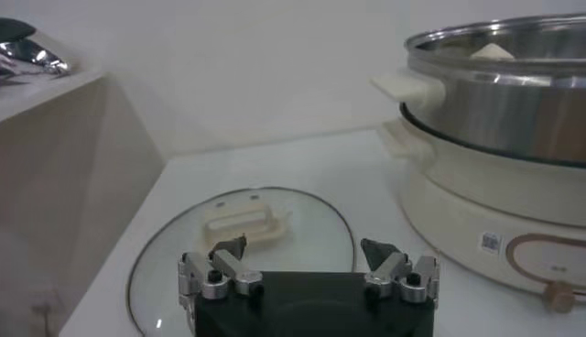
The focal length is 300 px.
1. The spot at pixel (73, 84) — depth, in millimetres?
Roughly 491 millimetres.
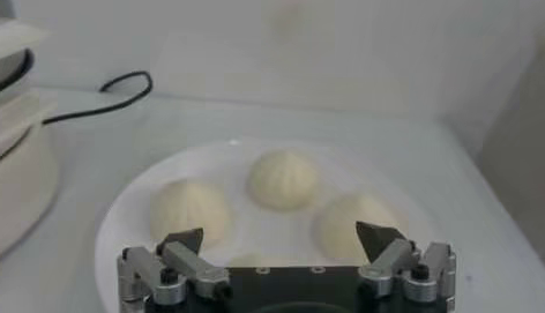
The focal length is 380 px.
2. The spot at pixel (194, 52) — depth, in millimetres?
Roughly 602 millimetres.
